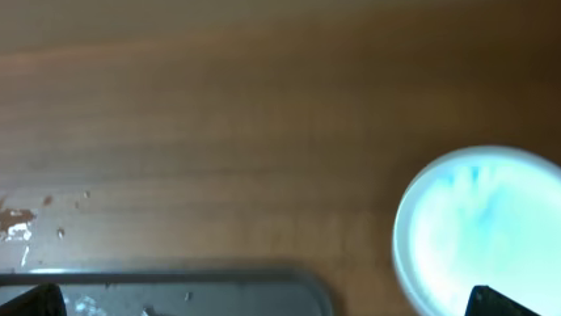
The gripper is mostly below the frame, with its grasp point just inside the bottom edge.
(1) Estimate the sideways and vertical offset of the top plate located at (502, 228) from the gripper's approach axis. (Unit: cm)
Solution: Move the gripper 23.0cm right and 17.0cm down.
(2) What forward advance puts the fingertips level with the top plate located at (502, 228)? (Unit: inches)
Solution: It's 10.7in.
